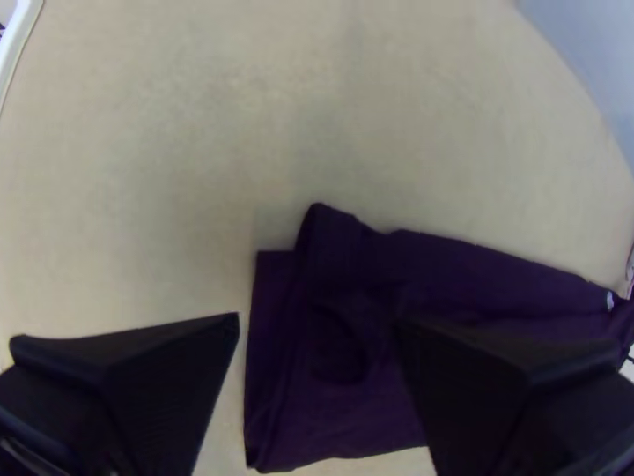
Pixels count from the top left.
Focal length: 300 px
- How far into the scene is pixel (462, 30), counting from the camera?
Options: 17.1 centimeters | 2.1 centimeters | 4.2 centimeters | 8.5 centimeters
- 17.1 centimeters
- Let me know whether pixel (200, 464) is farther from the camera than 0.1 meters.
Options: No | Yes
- Yes
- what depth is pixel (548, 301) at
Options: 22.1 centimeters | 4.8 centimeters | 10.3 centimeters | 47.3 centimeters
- 22.1 centimeters
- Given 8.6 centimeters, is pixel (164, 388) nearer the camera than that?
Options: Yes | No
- Yes
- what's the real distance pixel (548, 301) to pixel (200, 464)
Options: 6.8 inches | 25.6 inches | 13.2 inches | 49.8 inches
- 13.2 inches
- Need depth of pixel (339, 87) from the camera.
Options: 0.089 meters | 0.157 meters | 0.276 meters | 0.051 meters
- 0.157 meters
